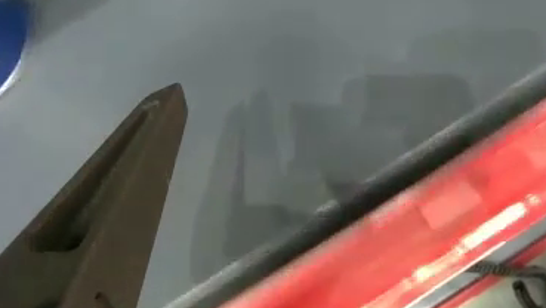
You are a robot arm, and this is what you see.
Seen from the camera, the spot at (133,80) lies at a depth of 0.206 m.
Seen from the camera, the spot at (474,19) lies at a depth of 0.163 m.
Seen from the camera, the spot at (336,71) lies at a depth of 0.176 m.
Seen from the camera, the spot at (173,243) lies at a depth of 0.177 m.
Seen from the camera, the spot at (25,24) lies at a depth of 0.229 m.
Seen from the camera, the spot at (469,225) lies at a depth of 0.163 m.
